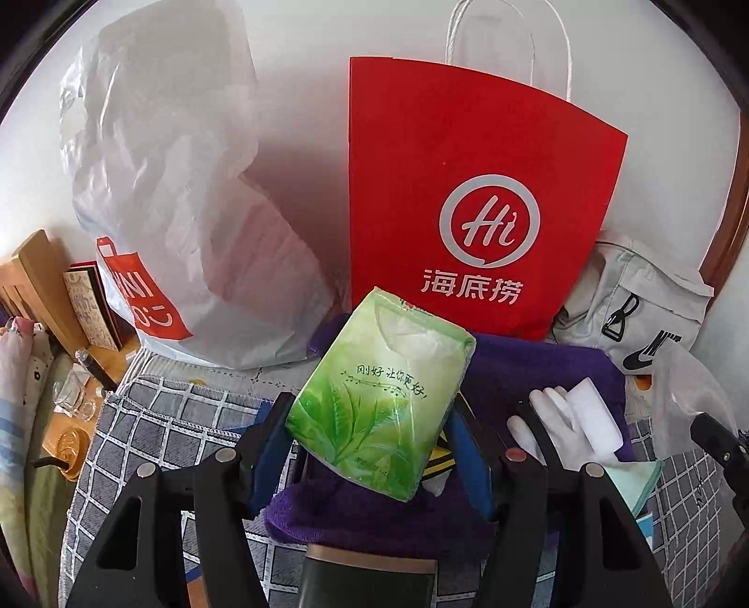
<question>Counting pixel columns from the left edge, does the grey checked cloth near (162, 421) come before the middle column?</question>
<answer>yes</answer>
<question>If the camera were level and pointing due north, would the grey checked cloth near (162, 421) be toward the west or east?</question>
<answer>west</answer>
